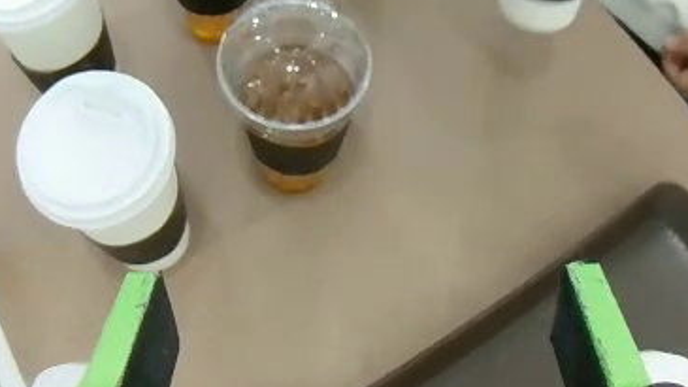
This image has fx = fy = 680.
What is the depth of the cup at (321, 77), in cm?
39.7
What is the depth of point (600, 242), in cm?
49.6
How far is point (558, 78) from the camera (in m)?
0.585
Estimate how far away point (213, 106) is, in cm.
54.1
